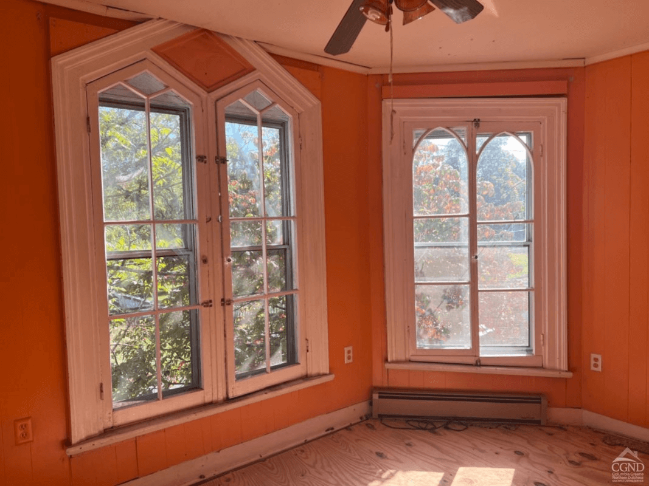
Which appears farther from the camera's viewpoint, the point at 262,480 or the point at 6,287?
the point at 262,480

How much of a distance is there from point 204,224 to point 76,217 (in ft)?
2.18

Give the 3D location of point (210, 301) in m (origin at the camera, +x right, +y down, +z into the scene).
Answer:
(-0.65, 0.33, 2.81)

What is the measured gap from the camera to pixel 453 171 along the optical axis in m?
3.48

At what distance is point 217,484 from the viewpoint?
2.74 meters

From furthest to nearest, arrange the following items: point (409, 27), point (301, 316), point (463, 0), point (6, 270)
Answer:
point (301, 316)
point (409, 27)
point (6, 270)
point (463, 0)

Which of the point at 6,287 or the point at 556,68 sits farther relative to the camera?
the point at 556,68

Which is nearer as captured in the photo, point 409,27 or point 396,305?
point 409,27

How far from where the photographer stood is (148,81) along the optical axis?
2.60 m

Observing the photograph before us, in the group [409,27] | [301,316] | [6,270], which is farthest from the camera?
[301,316]

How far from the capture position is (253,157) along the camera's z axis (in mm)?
3004

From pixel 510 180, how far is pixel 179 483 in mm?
2843

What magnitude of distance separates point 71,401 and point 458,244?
2.56 metres

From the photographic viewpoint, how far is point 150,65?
8.47ft

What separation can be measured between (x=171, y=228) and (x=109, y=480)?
132 centimetres

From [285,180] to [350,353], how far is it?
1.33m

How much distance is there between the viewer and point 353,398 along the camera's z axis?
11.7 ft

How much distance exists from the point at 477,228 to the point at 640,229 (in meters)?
0.99

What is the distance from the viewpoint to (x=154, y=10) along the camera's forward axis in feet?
8.10

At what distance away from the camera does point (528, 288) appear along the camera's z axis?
3.47 meters

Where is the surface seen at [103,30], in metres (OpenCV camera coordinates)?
(-1.10, -1.06, 2.44)

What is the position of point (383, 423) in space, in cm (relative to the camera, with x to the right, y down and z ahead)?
(42, 129, 350)

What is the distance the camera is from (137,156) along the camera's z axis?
8.39ft
